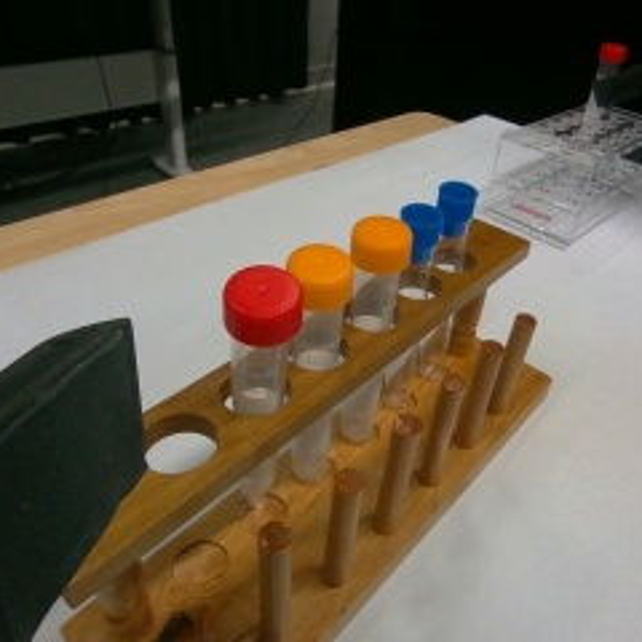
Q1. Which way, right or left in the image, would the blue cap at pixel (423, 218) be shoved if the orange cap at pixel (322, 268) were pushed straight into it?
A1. right

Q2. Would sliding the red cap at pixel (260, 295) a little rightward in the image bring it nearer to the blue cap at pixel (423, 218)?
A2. yes

